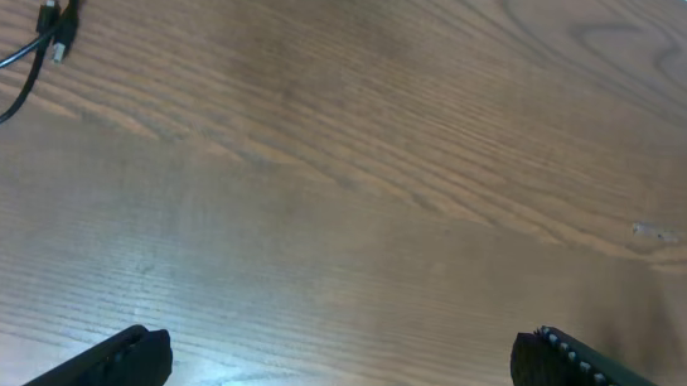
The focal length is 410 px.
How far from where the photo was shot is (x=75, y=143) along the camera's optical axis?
32.6cm

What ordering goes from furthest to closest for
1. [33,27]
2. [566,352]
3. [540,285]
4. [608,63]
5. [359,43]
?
[608,63] > [540,285] > [359,43] > [33,27] > [566,352]

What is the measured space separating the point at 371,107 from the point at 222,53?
14.5cm

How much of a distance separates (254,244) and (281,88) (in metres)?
0.143

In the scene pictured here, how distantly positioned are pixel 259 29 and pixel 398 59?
13.8 cm

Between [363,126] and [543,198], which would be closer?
[363,126]

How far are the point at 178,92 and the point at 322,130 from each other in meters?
0.129

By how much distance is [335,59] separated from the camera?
39.2cm

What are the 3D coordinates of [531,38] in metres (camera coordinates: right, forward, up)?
(0.210, 0.461, 0.173)

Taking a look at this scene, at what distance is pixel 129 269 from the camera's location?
13.28 inches

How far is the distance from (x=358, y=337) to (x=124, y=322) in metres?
0.210

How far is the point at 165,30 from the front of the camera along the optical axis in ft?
1.140

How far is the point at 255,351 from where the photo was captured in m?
0.368

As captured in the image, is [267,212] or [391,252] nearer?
[267,212]

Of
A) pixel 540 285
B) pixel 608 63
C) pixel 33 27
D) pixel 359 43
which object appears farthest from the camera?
pixel 608 63

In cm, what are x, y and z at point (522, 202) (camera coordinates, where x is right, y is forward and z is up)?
(20.0, 45.6, -1.1)

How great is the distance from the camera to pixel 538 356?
0.096 metres

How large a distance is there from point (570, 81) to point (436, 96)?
0.179 meters

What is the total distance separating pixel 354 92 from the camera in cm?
39.8

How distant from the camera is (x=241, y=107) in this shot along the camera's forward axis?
36.6 cm

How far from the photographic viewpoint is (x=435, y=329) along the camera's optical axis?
0.424 m

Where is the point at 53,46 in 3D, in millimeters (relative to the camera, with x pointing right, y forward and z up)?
(-226, 319, 114)

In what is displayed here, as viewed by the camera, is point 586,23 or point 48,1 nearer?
point 48,1
